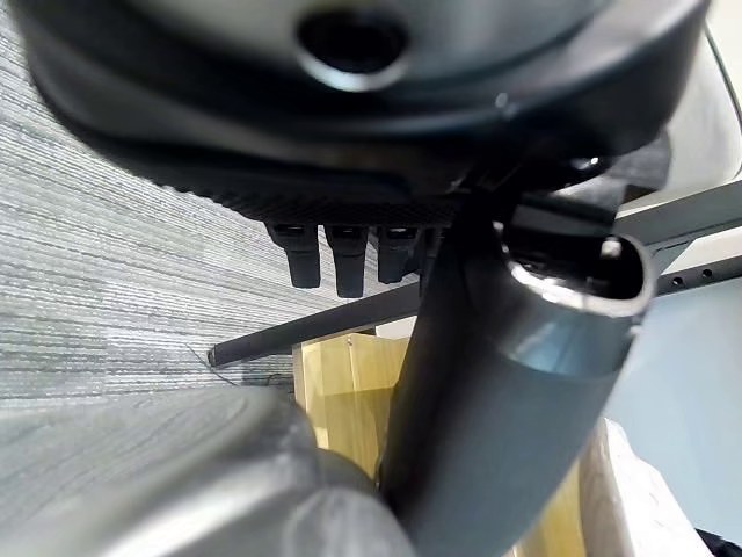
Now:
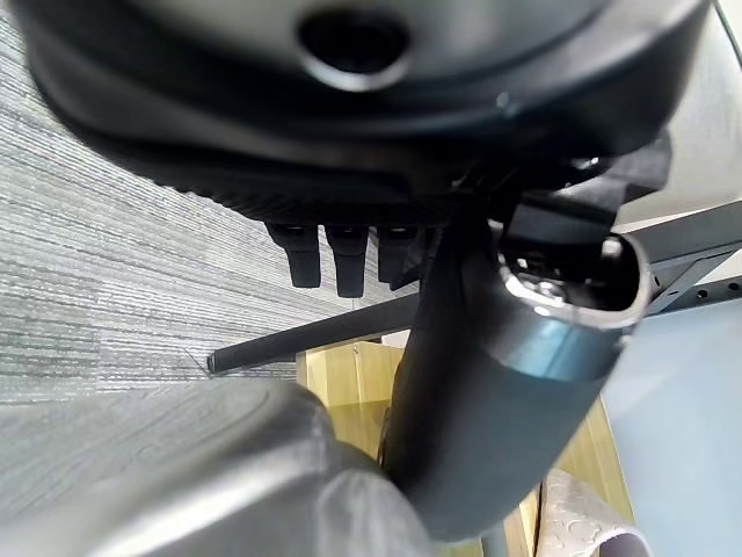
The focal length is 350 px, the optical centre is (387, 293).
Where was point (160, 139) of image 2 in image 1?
on the gripper
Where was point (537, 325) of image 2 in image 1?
moved
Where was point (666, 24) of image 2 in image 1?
on the gripper
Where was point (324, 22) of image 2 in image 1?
on the gripper
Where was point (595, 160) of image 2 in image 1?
on the gripper
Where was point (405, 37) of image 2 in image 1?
on the gripper
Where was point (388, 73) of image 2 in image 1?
on the gripper
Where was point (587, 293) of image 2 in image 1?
on the gripper
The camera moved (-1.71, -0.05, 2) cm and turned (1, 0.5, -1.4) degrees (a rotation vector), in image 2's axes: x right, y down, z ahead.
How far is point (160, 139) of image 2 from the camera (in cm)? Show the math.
Match in image 1: it moves with the camera, so can't triangulate
Depth by eye ≈ 5.2 cm
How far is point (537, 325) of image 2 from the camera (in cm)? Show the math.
Match in image 1: it moved, so can't triangulate
Depth by eye ≈ 5.8 cm
